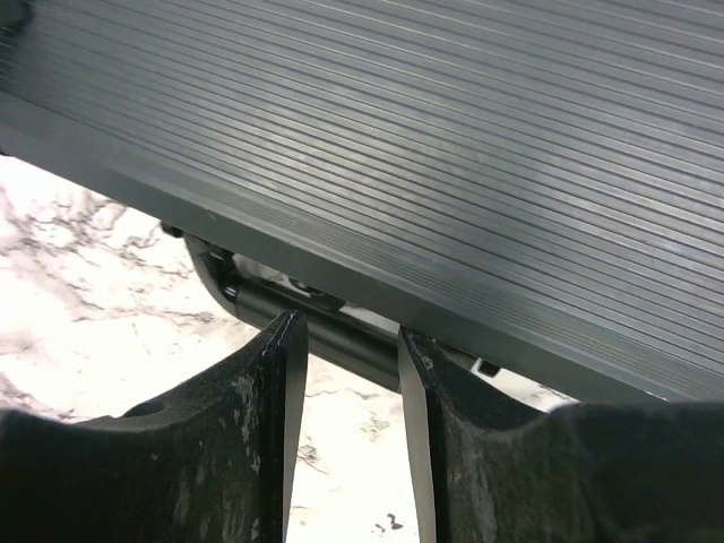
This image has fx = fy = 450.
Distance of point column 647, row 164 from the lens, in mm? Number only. 102
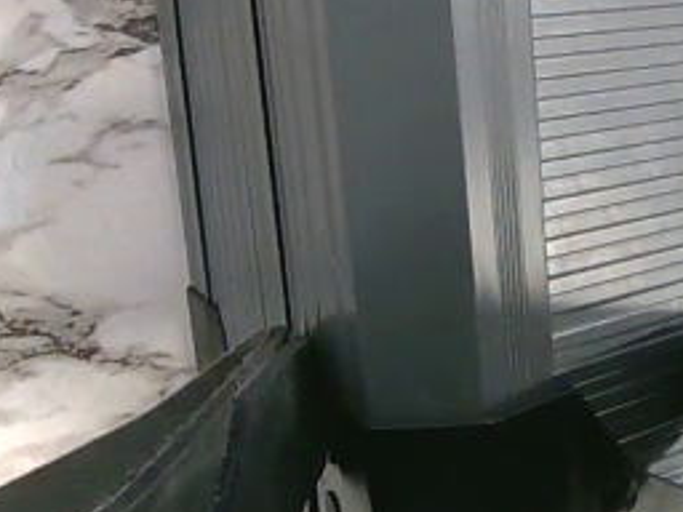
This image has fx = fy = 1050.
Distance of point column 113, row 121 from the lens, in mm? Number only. 202
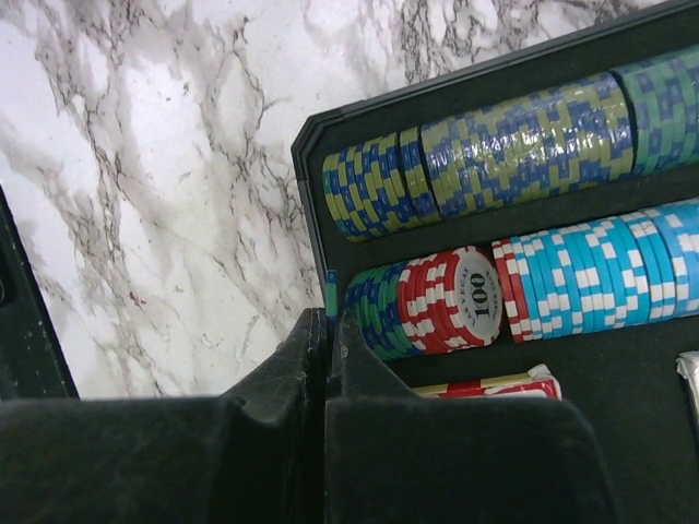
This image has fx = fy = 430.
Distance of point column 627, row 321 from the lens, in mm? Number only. 144
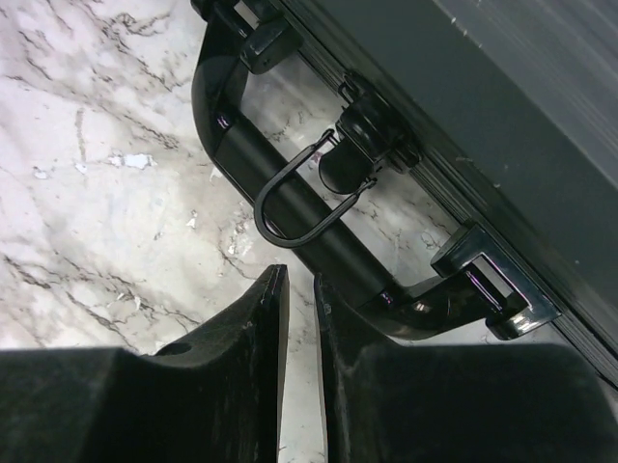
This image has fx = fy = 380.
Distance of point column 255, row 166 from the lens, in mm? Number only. 150
